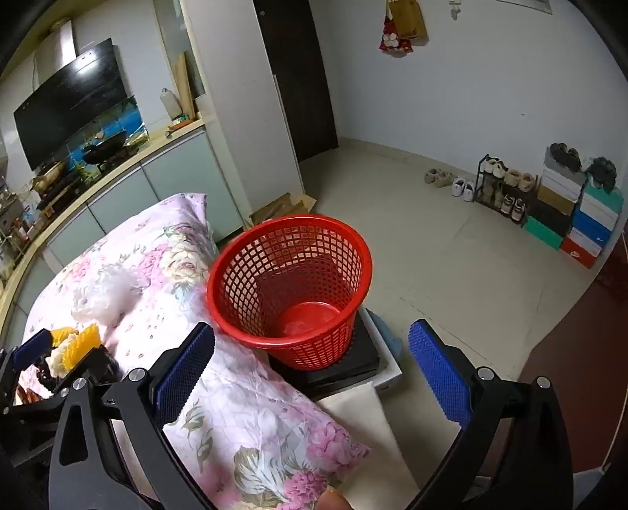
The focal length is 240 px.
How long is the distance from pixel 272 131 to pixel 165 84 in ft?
3.335

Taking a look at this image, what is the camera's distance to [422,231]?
122.1 cm

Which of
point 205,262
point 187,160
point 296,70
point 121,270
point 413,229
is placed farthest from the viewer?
point 296,70

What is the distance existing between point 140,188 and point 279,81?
1.451m

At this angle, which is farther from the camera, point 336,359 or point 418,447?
point 418,447

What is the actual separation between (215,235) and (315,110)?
1.528 metres

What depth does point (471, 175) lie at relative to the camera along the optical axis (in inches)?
55.78

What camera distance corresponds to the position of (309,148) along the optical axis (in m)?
2.178

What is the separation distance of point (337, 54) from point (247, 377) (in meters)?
2.368

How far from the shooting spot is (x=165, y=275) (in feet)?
0.957

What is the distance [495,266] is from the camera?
0.946 meters

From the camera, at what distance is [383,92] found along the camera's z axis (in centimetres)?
156.7

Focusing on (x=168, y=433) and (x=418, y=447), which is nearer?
(x=168, y=433)

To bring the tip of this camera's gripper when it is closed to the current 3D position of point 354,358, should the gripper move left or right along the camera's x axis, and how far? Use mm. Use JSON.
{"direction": "right", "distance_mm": 68}

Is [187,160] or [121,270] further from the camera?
[187,160]

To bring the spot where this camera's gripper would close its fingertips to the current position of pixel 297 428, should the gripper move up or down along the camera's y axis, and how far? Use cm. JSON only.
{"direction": "down", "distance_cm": 10.7}

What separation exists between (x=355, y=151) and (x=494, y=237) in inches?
61.05

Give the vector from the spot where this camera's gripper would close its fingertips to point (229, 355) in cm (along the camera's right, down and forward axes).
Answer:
(-8.0, 5.8, 8.0)

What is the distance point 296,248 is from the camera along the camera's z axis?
382mm

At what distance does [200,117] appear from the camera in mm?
990

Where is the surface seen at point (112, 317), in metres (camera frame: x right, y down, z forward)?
(-0.275, 0.083, 0.240)

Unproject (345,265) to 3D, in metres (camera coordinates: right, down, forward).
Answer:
(0.049, 0.012, 0.351)

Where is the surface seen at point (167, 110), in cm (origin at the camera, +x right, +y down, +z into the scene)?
(-95.7, -98.2, 117.1)

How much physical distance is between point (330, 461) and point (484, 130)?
5.956 feet

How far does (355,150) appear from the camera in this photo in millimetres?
2178

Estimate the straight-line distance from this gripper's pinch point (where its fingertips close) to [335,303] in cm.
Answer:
31.1

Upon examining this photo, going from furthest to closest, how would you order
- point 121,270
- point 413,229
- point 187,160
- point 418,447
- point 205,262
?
point 413,229
point 187,160
point 418,447
point 205,262
point 121,270
